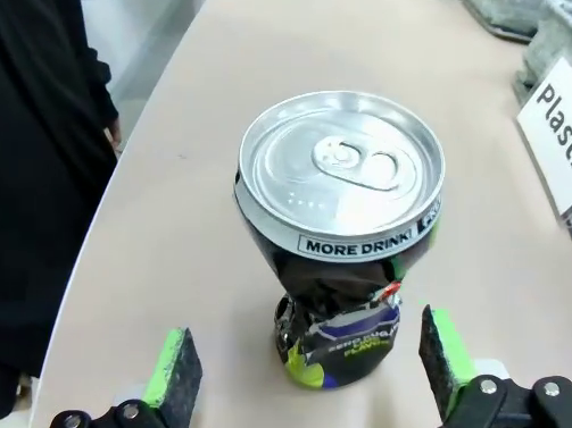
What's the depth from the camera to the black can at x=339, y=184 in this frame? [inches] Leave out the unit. 3.9
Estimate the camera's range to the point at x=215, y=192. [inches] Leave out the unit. 10.5
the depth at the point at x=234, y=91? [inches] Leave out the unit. 13.3
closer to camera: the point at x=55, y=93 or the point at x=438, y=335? point at x=438, y=335
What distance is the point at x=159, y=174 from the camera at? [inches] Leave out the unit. 11.0
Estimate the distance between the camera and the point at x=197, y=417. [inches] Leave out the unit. 7.1
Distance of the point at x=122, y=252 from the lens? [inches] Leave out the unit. 9.4
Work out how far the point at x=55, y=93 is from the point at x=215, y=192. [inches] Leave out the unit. 5.9
